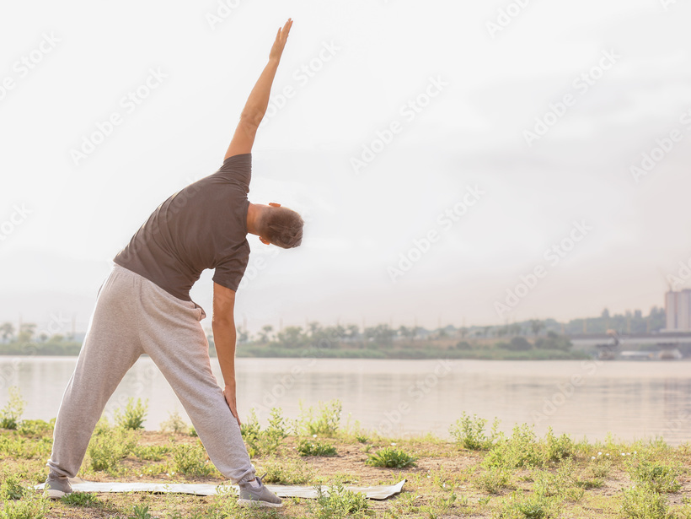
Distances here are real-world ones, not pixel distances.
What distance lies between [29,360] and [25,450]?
37013mm

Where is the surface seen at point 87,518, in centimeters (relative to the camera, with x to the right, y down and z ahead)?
(-139, 140, 354)

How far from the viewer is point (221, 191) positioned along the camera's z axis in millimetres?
3763

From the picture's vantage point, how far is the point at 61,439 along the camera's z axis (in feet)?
12.4

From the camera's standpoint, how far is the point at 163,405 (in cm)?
1199

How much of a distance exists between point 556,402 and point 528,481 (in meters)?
8.92

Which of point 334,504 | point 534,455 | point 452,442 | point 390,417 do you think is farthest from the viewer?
point 390,417

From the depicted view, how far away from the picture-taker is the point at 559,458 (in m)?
5.41

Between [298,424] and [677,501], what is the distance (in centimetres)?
402

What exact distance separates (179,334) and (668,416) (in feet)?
31.2

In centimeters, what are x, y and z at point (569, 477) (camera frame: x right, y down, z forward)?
(152, 148, 449)

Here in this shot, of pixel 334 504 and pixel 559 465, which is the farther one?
pixel 559 465

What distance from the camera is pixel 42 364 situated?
3401cm

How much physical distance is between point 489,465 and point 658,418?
21.0ft

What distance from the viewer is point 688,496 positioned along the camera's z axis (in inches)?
162

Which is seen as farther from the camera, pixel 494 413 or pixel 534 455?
pixel 494 413

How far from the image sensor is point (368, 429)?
312 inches

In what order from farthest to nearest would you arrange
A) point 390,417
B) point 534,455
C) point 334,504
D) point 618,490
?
point 390,417 > point 534,455 > point 618,490 > point 334,504

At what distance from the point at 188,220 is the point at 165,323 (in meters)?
0.60

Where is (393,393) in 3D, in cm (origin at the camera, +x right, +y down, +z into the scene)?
(110, 305, 1499)

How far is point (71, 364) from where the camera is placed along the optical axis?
3064 cm

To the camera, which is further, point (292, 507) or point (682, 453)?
point (682, 453)

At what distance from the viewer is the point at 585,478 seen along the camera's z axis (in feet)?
15.6
